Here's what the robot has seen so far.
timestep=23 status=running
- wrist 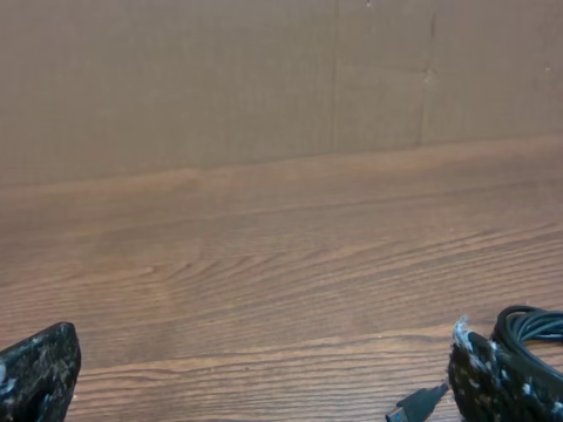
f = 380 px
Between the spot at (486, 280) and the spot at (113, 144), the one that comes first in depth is the spot at (486, 280).
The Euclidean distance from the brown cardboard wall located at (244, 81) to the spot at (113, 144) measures 22 cm.
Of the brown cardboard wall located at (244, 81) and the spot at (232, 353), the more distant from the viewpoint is the brown cardboard wall located at (244, 81).
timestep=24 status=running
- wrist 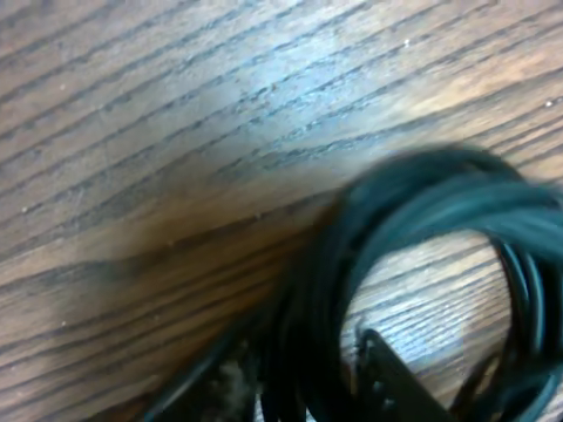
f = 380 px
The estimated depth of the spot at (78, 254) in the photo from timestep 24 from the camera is 10 cm.
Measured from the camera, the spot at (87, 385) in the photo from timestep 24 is 11 cm away.
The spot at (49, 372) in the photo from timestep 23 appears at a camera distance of 8 cm.
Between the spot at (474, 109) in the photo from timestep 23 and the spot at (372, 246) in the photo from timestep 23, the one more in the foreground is the spot at (372, 246) in the photo from timestep 23.
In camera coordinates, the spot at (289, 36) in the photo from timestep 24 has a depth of 10 cm.
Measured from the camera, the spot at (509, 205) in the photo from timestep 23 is 47 cm away.
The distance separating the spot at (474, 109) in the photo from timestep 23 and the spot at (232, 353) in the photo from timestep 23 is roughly 55 cm.
